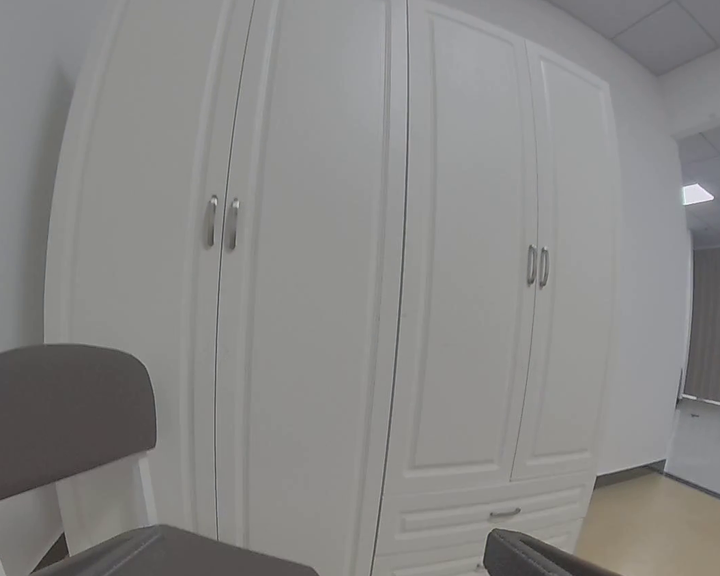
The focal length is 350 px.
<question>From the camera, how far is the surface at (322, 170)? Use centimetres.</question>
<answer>I'd estimate 78.6 centimeters.</answer>
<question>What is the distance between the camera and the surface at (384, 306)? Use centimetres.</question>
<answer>80.3 centimeters from the camera.</answer>
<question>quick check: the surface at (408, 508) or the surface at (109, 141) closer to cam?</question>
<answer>It looks like the surface at (109, 141) is nearer.</answer>
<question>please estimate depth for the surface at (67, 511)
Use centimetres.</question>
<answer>About 54.9 centimeters.</answer>
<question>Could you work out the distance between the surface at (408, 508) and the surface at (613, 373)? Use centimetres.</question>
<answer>My estimate is 79.8 centimeters.</answer>
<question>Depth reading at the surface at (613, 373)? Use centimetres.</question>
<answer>The camera is 100.7 centimeters from the surface at (613, 373).</answer>
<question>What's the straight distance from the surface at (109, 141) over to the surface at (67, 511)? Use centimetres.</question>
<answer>The distance is about 86.1 centimeters.</answer>
